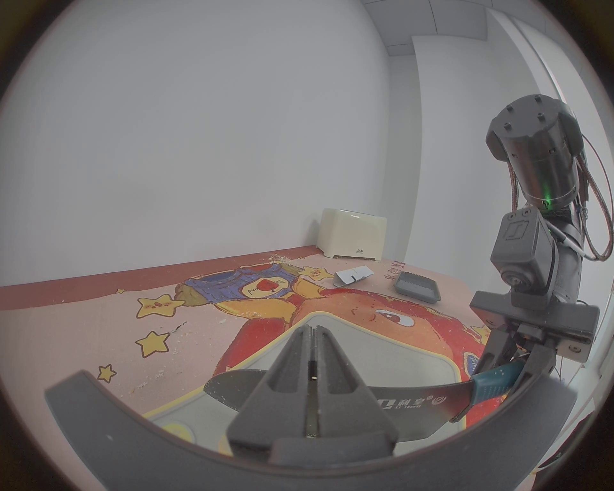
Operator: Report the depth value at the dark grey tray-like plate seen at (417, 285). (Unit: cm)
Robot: Relative to the camera, the dark grey tray-like plate seen at (417, 285) sits at a depth of 37.8 cm.
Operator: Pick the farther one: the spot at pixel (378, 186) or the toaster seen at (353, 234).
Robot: In terms of distance to the camera, between the spot at pixel (378, 186) and the toaster seen at (353, 234) the larger belongs to the spot at pixel (378, 186).
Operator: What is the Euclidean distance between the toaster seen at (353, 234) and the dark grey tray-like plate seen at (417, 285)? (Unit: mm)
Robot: A string stretched from the toaster seen at (353, 234) to the dark grey tray-like plate seen at (417, 285) would measure 257 mm.
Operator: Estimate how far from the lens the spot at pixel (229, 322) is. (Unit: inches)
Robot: The spot at pixel (229, 322) has a depth from the camera of 7.0 in.
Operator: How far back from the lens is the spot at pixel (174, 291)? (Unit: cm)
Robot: Seen from the camera, the spot at pixel (174, 291) lies at a depth of 20.7 cm.
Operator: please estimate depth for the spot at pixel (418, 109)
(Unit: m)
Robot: The spot at pixel (418, 109) has a depth from the camera of 0.998 m.
